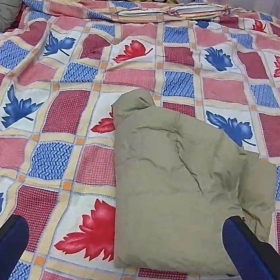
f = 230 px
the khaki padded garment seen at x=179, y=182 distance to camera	38.6 cm
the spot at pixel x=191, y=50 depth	72.9 cm
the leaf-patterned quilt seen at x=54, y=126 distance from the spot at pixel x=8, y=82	20.9 cm
